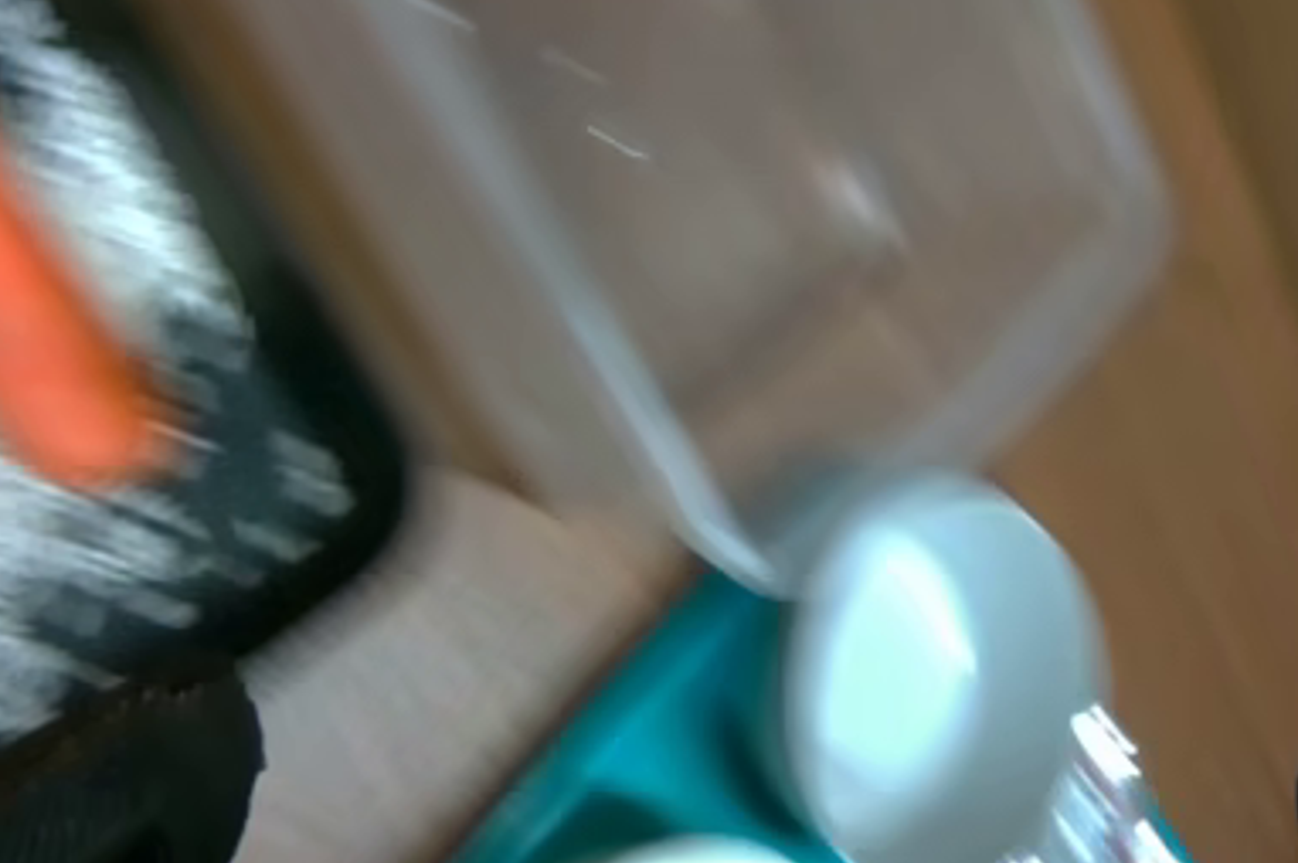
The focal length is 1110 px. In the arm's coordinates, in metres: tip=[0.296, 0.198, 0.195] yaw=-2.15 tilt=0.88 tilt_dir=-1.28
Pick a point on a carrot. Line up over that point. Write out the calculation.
Carrot: pixel (49, 372)
Spot straight below the gripper: (235, 581)
Offset right in the picture: about -0.043 m
Offset up in the picture: about 0.042 m
Picture right, in the arm's axes = (cos(yaw), sin(yaw)) = (cos(-2.15), sin(-2.15)) = (-0.547, -0.837)
Picture up, in the arm's axes = (-sin(yaw), cos(yaw)) = (0.837, -0.547)
Move = offset right * picture right + offset up * picture up = -0.043 * (-0.547, -0.837) + 0.042 * (0.837, -0.547) = (0.059, 0.013) m
Goal = tip + move = (0.296, 0.198) + (0.059, 0.013) = (0.355, 0.211) m
Length of the move = sqrt(0.059^2 + 0.013^2) = 0.060 m
Lined up to begin with (within 0.02 m)? 0.060 >= 0.02, so no
